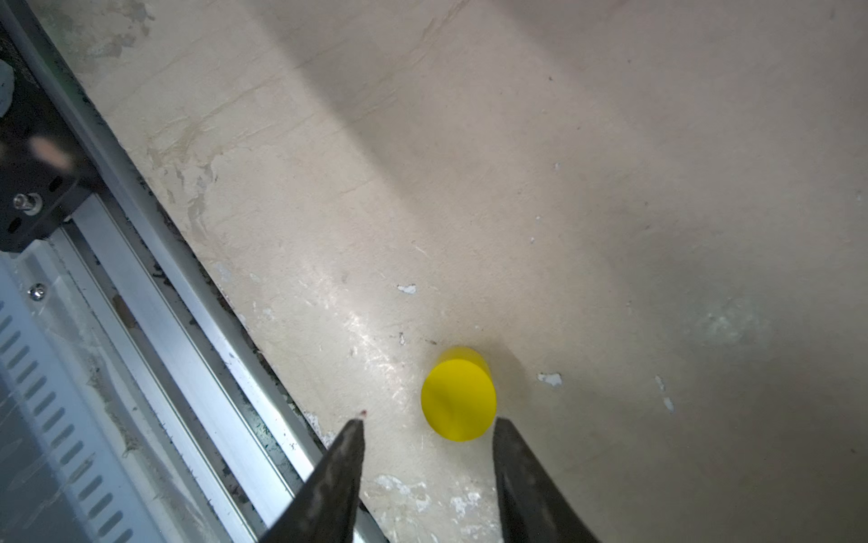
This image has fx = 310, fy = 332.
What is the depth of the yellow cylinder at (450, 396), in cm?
12.6
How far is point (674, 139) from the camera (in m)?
0.147
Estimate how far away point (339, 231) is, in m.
0.166
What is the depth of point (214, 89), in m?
0.183
